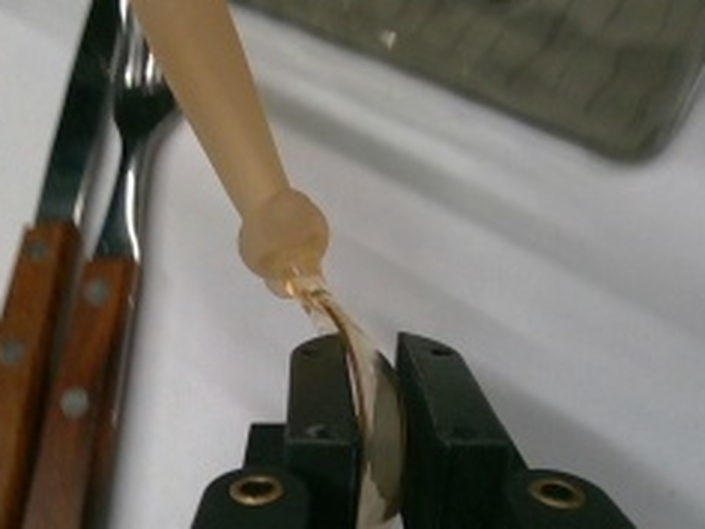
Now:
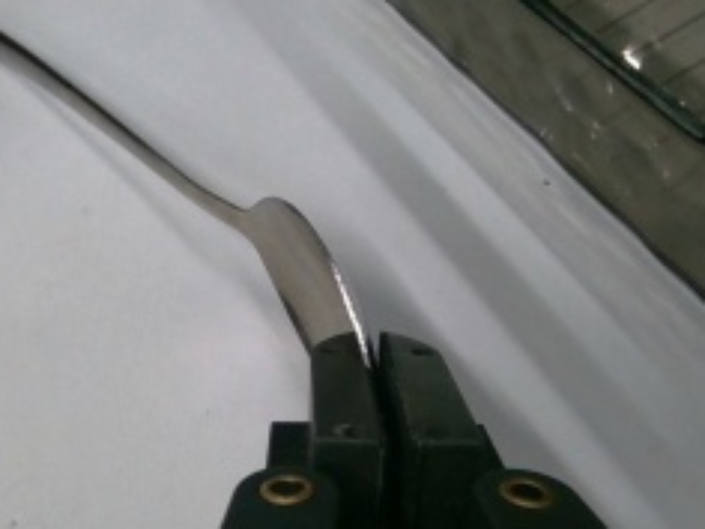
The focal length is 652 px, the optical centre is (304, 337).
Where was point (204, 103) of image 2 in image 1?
out of view
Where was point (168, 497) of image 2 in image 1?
out of view
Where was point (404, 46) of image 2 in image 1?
out of view
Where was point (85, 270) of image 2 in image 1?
out of view
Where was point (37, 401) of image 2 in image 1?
out of view
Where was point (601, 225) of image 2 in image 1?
out of view
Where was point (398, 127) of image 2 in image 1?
out of view
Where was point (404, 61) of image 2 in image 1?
out of view
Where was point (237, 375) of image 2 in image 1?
out of view
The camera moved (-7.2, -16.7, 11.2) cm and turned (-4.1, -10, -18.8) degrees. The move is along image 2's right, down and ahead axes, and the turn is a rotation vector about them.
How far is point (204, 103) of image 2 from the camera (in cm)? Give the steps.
Match in image 1: out of view, so can't triangulate
Estimated depth: about 16.3 cm
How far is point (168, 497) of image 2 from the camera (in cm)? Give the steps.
Match in image 1: out of view, so can't triangulate
Estimated depth: about 11.9 cm
